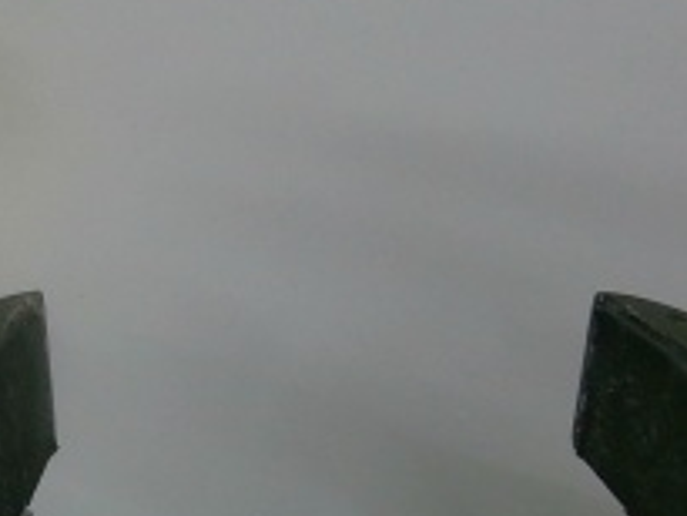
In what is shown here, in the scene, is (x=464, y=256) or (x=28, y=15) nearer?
(x=464, y=256)

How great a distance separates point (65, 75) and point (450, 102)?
108 mm

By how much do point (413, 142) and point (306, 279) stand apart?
0.044 m

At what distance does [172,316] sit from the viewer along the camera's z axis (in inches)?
6.17

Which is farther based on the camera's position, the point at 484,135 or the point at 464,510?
the point at 484,135

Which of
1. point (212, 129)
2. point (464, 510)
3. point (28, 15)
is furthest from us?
point (28, 15)

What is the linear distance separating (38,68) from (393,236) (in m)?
0.120

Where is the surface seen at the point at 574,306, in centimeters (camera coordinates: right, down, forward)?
(4.5, 1.0, 15.0)

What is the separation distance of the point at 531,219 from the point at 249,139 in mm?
70

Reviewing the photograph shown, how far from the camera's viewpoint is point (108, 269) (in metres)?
0.165

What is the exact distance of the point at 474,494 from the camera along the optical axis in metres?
0.132

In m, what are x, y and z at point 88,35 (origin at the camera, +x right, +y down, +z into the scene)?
(-0.076, -0.066, 0.212)

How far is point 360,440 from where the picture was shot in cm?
13.8

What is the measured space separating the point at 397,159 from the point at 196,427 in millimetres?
78

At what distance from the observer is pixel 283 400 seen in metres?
0.144

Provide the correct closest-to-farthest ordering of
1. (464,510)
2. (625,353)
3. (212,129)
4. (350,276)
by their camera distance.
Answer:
(625,353)
(464,510)
(350,276)
(212,129)

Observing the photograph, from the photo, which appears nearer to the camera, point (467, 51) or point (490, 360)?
point (490, 360)

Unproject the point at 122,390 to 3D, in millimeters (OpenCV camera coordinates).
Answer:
(-47, 28, 148)

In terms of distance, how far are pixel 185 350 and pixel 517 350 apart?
0.067m

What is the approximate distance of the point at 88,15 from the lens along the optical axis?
218 mm

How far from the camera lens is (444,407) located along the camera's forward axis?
14.1 centimetres

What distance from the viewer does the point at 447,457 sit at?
0.445ft

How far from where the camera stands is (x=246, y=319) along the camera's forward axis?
0.508ft
